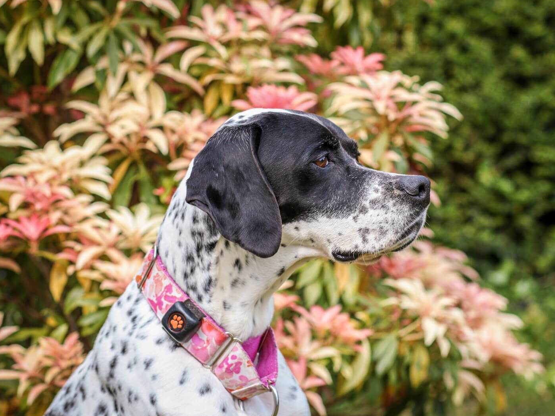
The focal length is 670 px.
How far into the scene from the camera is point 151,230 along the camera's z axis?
291cm

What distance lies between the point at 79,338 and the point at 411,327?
158 cm

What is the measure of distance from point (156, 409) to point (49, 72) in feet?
7.25

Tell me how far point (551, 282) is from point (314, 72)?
13.8ft

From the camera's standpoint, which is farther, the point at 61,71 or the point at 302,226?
the point at 61,71

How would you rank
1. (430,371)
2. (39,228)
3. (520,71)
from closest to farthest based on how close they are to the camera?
(39,228), (430,371), (520,71)

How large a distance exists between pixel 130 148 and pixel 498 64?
174 inches

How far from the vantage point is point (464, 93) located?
20.8 ft

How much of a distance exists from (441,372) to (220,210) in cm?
183

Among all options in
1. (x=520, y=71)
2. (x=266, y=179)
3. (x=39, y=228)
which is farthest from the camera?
(x=520, y=71)

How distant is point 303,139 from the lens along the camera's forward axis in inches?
87.3

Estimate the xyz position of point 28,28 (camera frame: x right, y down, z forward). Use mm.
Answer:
(-1175, -848, 3164)

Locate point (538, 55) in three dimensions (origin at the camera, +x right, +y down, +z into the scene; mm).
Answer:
(2459, -1438, 6341)

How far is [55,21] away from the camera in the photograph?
10.3ft

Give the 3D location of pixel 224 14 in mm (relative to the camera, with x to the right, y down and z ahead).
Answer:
(-256, -935, 3244)

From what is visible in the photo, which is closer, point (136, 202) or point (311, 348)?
point (311, 348)

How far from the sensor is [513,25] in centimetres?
628

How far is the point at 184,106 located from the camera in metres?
3.50

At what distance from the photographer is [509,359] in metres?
3.43

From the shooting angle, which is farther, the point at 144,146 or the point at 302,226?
the point at 144,146

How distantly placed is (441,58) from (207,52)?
3615mm

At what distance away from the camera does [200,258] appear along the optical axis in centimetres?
209

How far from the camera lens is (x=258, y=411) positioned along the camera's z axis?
217 centimetres
